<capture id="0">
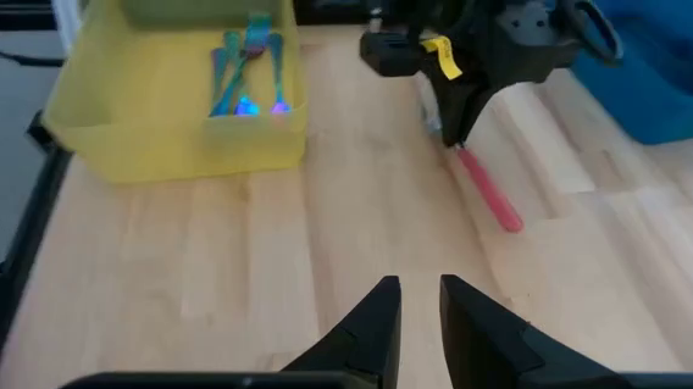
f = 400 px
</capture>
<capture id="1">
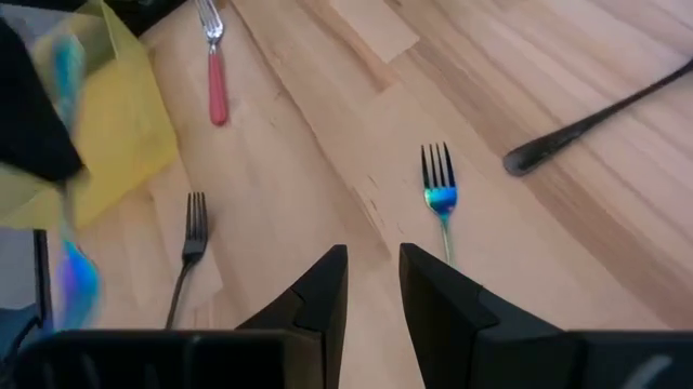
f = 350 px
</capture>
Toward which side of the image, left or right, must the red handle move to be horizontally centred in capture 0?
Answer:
left
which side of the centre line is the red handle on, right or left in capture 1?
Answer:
left
